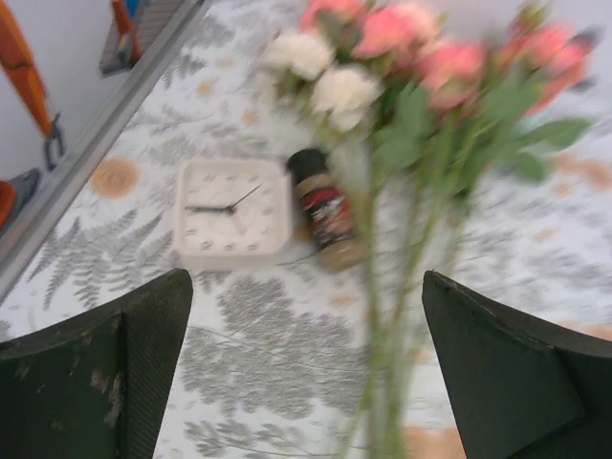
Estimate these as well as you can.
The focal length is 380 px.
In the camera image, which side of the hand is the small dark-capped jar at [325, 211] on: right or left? Right
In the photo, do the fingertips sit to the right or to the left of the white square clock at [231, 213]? Right
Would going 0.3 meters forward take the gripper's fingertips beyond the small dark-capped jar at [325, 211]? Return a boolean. True
